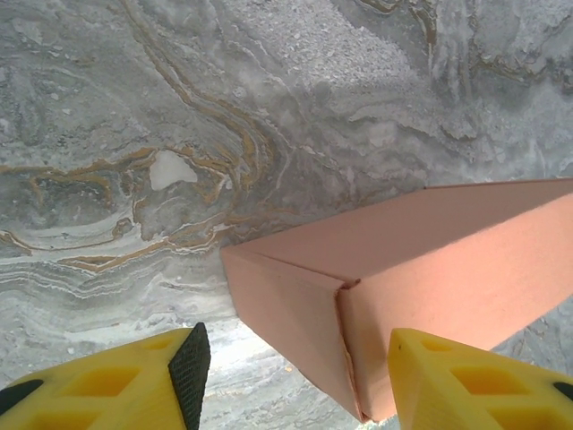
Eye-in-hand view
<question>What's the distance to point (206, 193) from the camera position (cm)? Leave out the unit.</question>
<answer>17.5</answer>
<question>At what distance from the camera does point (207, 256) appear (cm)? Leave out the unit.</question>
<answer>17.6</answer>
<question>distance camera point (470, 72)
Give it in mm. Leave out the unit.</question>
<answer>261</answer>
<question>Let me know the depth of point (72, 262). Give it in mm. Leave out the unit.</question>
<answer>149</answer>
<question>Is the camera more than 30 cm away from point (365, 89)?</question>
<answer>No</answer>
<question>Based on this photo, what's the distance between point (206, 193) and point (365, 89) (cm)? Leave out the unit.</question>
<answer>11.9</answer>
